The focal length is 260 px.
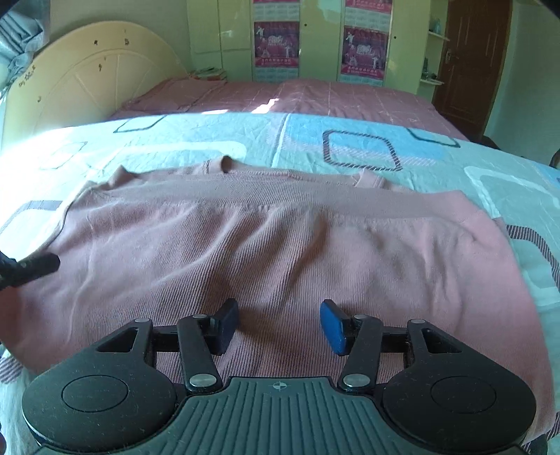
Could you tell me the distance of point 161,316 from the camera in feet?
0.50

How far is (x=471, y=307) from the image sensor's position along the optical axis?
171 mm

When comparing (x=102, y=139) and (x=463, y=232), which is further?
(x=102, y=139)

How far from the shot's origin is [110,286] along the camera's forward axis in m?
0.18

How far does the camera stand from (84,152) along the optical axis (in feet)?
1.24

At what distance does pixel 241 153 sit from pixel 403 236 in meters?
0.23

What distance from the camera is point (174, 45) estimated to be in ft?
5.20

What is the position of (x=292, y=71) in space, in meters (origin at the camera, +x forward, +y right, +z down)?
(1.955, 0.109, -1.517)

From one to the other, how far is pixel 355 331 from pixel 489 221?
227mm

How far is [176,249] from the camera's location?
0.637 feet

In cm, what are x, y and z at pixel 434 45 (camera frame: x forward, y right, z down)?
(172.6, 155.5, -199.5)

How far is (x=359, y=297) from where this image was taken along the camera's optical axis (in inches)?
6.90

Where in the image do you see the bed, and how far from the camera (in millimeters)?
(350,133), 375 millimeters

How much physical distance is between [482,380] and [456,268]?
0.18 meters

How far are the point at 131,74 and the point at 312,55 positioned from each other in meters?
1.48

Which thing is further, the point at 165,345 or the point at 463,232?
the point at 463,232

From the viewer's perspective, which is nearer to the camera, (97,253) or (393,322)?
(393,322)

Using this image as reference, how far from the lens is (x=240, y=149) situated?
1.102 ft
